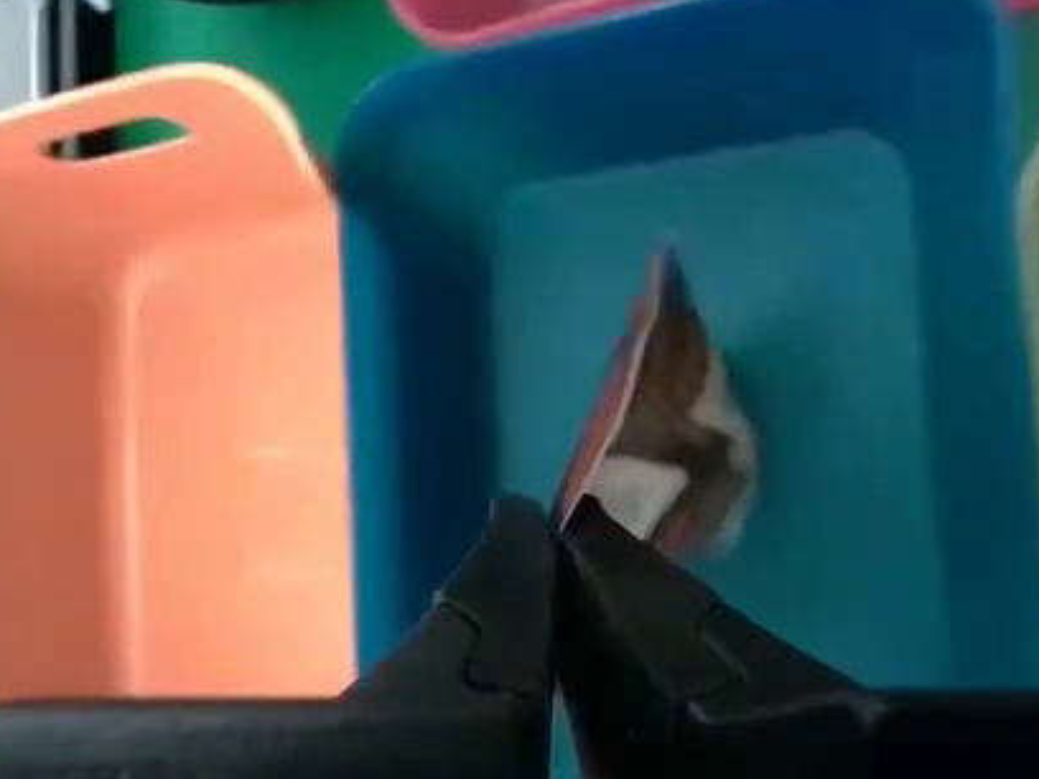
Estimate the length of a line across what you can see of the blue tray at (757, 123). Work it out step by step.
Actual size ≈ 13.7 cm
Opposite edges: (348, 349), (1017, 315)
Apparent size = sqrt((1017 - 348)^2 + (349 - 315)^2) = 670 px
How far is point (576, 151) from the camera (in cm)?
22.4
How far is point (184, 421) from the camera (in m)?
0.30
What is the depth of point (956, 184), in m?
0.17
